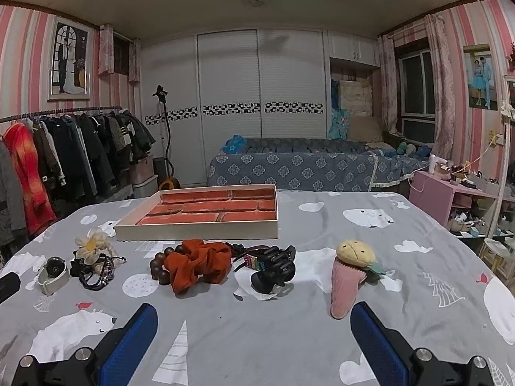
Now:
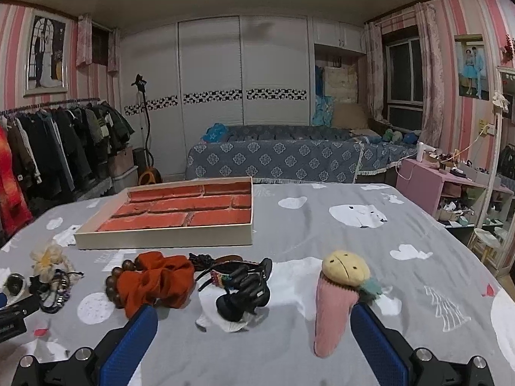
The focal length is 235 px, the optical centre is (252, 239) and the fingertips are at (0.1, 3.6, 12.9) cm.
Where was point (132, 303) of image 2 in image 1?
[181, 276]
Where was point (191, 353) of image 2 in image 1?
[230, 315]
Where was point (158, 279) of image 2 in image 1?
[205, 256]
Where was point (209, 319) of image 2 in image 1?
[245, 291]
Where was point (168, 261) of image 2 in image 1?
[209, 246]
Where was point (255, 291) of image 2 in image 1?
[285, 264]
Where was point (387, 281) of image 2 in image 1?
[391, 267]
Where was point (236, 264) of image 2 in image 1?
[266, 249]
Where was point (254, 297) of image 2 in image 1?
[283, 270]
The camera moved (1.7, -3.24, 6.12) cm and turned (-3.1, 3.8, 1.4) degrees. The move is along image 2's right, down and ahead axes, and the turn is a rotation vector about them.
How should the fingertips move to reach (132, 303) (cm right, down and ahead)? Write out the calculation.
Match in image 1: (181, 276)
Lens distortion: too large to triangulate
Depth by eye ≈ 20.6 cm
Right of the camera ≈ -11.9 cm
Down from the camera ≈ 6.3 cm
From the fingertips = (right, down, depth) − fingertips = (-11.9, 6.3, 20.6) − (0.1, 3.6, 12.9) = (-12.0, 2.7, 7.7) cm
Would closing now pinch that exact spot? no
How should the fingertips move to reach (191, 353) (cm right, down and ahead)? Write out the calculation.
Match in image 1: (230, 315)
Lens distortion: too large to triangulate
Depth by eye ≈ 19.0 cm
Right of the camera ≈ -5.5 cm
Down from the camera ≈ 10.3 cm
From the fingertips = (right, down, depth) − fingertips = (-5.5, 10.3, 19.0) − (0.1, 3.6, 12.9) = (-5.6, 6.7, 6.1) cm
Would closing now pinch that exact spot? no
